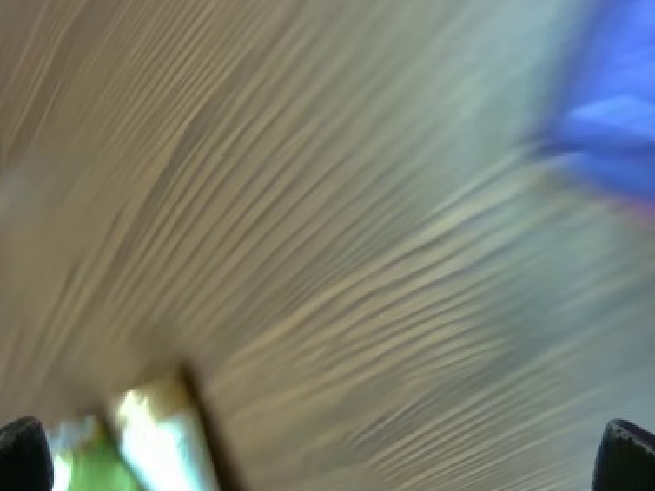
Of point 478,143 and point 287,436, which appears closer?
point 478,143

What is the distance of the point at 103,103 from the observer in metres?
0.340

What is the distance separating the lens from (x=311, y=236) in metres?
0.295

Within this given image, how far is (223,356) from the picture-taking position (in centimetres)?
34.9

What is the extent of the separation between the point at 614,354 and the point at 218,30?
0.242 metres

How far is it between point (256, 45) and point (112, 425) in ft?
1.007

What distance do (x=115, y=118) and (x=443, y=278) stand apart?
218mm

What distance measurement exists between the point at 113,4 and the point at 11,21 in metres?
0.096

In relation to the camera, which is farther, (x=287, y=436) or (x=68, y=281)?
(x=68, y=281)

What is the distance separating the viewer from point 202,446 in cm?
35.6

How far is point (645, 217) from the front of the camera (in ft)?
0.721

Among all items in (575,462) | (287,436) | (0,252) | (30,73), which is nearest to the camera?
(575,462)

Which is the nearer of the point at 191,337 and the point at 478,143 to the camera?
the point at 478,143

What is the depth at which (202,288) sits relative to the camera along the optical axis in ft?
1.124

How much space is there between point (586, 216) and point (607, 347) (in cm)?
5.8

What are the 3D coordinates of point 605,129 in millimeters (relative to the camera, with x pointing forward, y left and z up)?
(171, -84, 35)

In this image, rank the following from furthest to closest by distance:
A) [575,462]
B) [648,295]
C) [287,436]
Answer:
[287,436] → [575,462] → [648,295]

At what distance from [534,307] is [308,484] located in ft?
0.603

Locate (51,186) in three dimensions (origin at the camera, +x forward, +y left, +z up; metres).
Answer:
(0.384, 0.191, 0.041)

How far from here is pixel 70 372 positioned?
1.426 feet

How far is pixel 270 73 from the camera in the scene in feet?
0.920

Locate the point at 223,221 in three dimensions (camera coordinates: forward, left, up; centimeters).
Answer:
(32.0, 5.9, 1.4)

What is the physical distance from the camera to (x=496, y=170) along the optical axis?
0.241m
